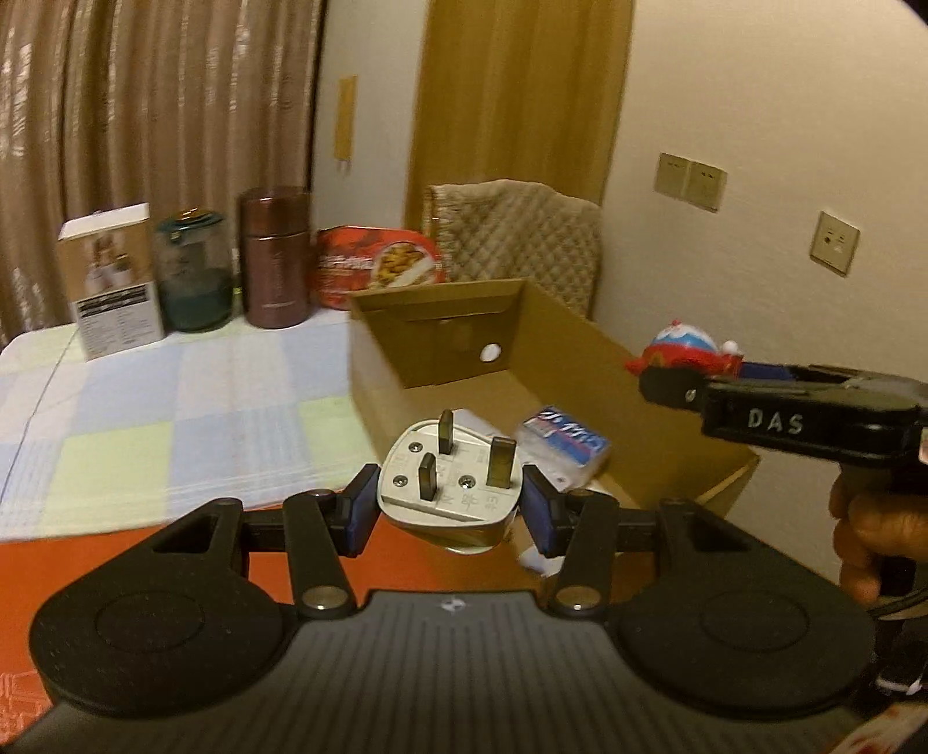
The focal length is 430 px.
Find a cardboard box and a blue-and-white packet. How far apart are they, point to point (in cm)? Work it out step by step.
Cardboard box: pixel (586, 348), depth ≈ 42.6 cm
Blue-and-white packet: pixel (566, 444), depth ≈ 39.3 cm
Difference in the image plane ≈ 9.6 cm
Depth difference = 42.6 - 39.3 = 3.3 cm
Total distance = √(difference in the image plane² + depth difference²) = √(9.6² + 3.3²) = 10.2 cm
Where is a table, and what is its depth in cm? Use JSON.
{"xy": [174, 418], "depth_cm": 40.5}
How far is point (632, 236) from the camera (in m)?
0.90
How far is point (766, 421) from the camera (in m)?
0.12
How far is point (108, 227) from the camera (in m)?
0.40
